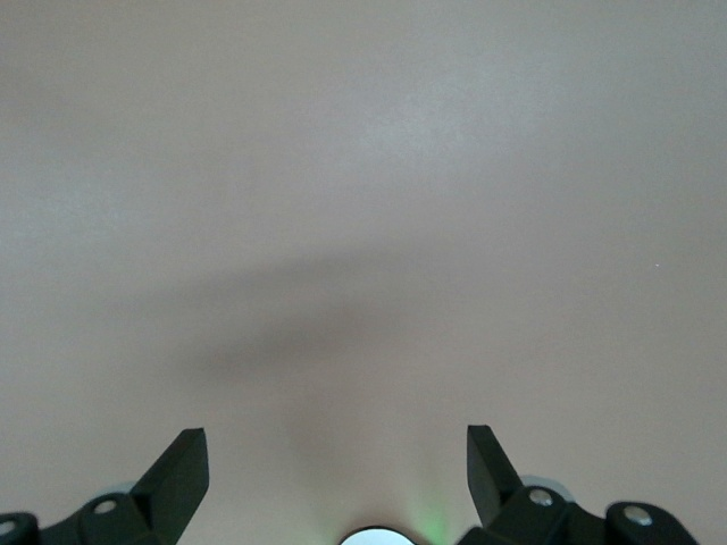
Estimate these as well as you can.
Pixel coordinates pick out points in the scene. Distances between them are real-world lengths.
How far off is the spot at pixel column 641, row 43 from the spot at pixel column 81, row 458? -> 99.9 centimetres
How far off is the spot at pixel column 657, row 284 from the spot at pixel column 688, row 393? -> 17.8 centimetres
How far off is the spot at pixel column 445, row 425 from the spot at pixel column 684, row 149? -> 50.3 centimetres
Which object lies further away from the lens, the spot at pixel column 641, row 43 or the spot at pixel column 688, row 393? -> the spot at pixel column 688, row 393
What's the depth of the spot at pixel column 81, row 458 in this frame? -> 68.9 centimetres
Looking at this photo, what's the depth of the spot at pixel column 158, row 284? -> 63.2 centimetres
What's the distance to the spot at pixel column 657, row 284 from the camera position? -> 61.2 centimetres
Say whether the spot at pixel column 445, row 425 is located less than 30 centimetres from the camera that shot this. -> no
